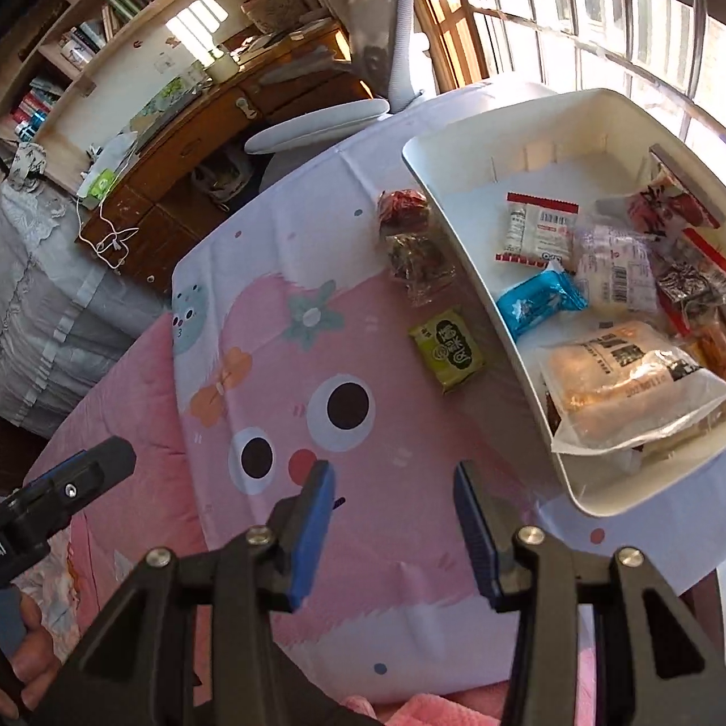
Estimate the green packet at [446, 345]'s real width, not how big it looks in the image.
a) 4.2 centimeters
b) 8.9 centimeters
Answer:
a
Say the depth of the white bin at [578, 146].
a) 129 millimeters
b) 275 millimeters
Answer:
b
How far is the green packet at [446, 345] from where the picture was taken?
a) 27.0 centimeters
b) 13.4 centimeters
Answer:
a
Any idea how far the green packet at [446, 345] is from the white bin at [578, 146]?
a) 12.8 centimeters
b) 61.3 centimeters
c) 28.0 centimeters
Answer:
c
